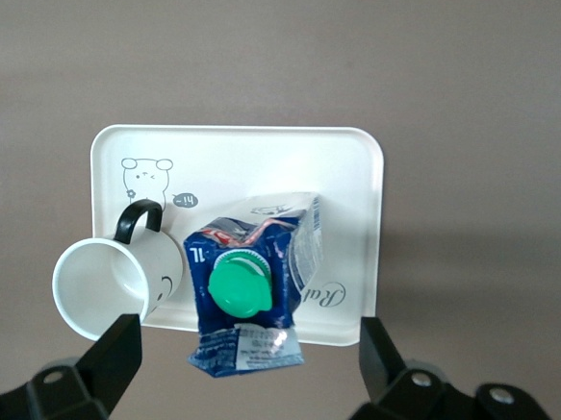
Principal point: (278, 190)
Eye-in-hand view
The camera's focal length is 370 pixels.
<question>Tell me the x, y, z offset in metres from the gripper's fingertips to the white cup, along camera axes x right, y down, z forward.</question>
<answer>[-0.168, 0.033, 0.221]</answer>
